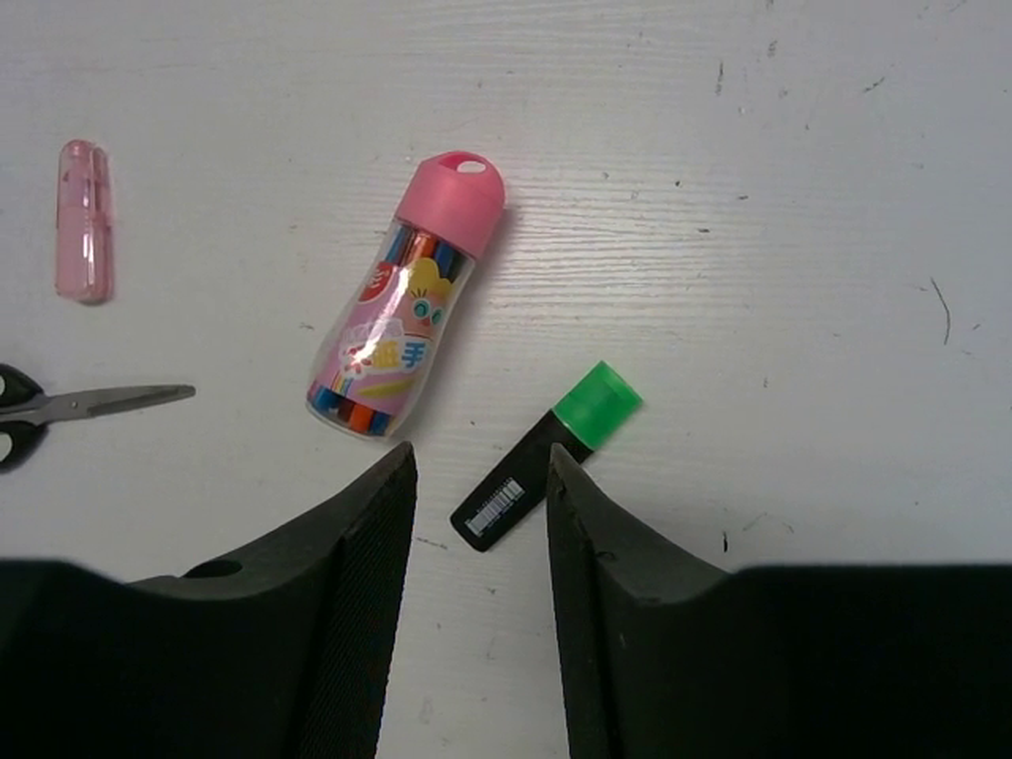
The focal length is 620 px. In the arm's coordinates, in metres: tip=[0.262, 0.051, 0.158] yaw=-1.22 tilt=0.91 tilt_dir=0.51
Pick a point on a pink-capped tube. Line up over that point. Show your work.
Pink-capped tube: at (408, 302)
Going straight down, the gripper lands at: (549, 428)
Gap right in the image ≈ -0.058 m
Gap up in the image ≈ 0.054 m
Image right, in the arm's axes = (cos(yaw), sin(yaw)) = (cos(-1.22), sin(-1.22)) = (0.344, -0.939)
Image up, in the arm's axes = (-sin(yaw), cos(yaw)) = (0.939, 0.344)
Move = gap right × image right + gap up × image up = -0.058 × (0.344, -0.939) + 0.054 × (0.939, 0.344) = (0.031, 0.073) m
New position = tip + move = (0.262, 0.051) + (0.031, 0.073) = (0.293, 0.124) m
Distance to move = √(0.031² + 0.073²) = 0.079 m
Lined up before the move (within 0.02 m)? 0.079 ≥ 0.02, so no
